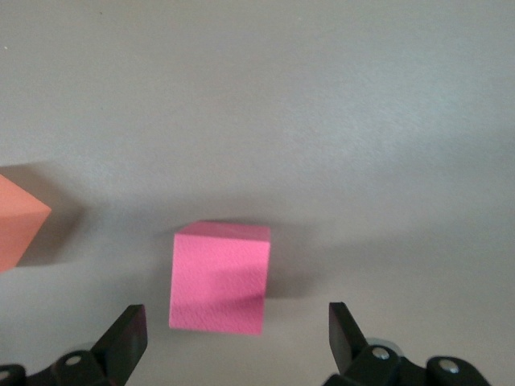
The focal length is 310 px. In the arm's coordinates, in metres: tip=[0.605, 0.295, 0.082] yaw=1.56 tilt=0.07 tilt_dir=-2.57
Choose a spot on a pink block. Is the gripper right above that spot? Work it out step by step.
Pink block: at (220, 257)
Going straight down, the gripper lands at: (243, 289)
Gap right in the picture ≈ -0.013 m
Gap up in the picture ≈ 0.019 m
Picture right, in the arm's axes = (cos(yaw), sin(yaw)) = (cos(1.56), sin(1.56)) = (0.011, 1.000)
Picture up, in the arm's axes = (-sin(yaw), cos(yaw)) = (-1.000, 0.011)
Move = gap right * picture right + gap up * picture up = -0.013 * (0.011, 1.000) + 0.019 * (-1.000, 0.011) = (-0.019, -0.013) m
Goal = tip + move = (0.605, 0.295) + (-0.019, -0.013) = (0.586, 0.282) m
Length of the move = sqrt((-0.019)^2 + (-0.013)^2) = 0.023 m
Lined up (within 0.02 m)? 0.023 >= 0.02, so no
